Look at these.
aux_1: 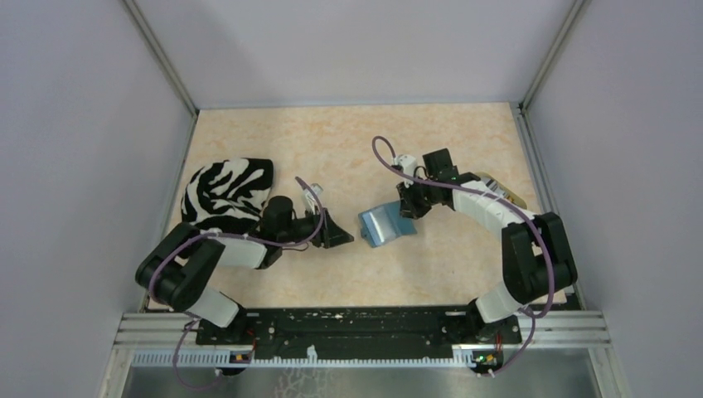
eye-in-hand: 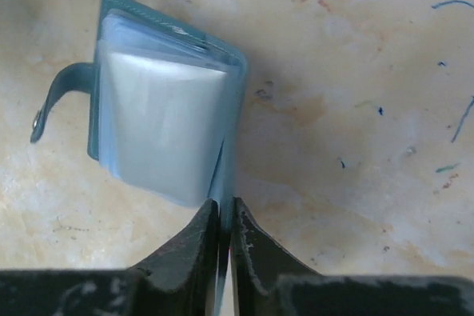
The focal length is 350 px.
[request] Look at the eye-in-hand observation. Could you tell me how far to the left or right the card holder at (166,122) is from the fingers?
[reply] 1.1 inches left
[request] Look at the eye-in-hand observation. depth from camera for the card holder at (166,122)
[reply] 6.3 inches
